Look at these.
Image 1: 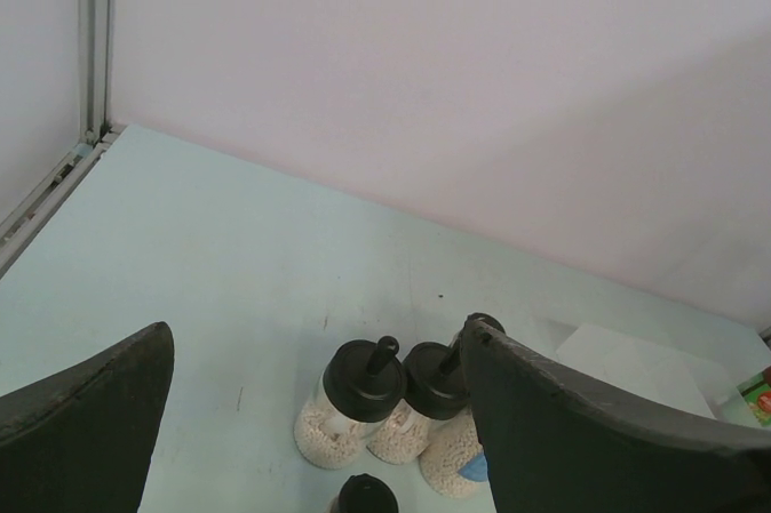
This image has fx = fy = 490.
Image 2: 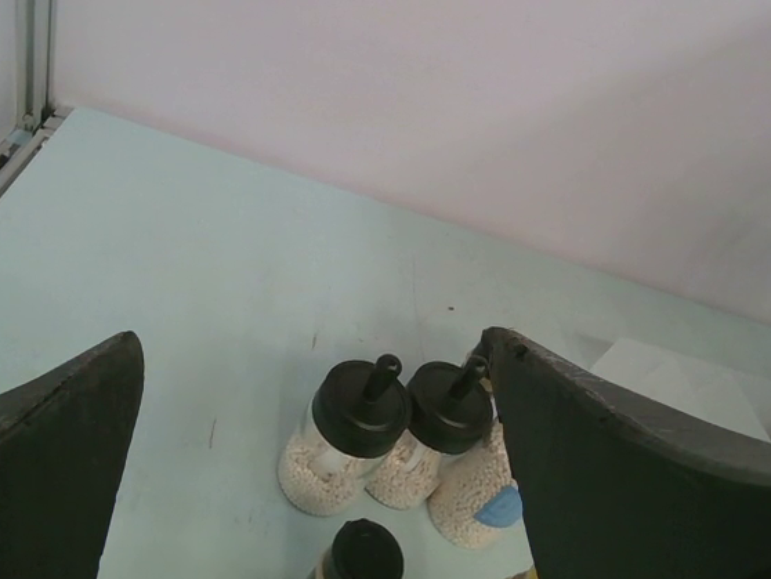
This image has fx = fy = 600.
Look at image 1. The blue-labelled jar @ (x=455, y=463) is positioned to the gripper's right.
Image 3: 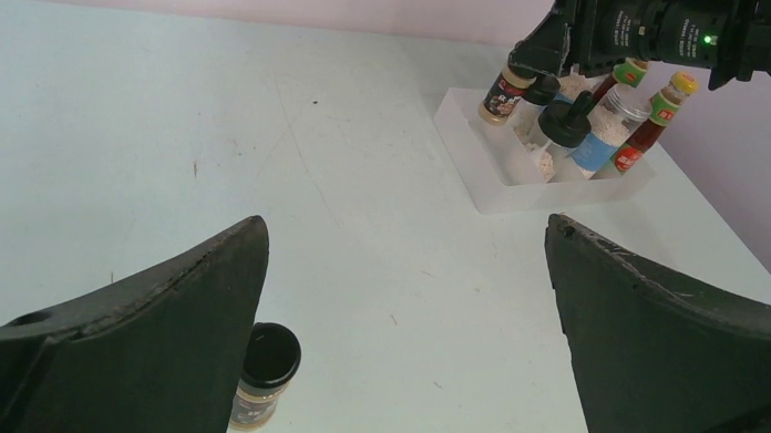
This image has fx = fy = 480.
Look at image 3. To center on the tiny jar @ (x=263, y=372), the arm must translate left.
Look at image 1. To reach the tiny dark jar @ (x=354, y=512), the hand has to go right.
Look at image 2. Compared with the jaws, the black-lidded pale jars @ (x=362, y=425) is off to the right.
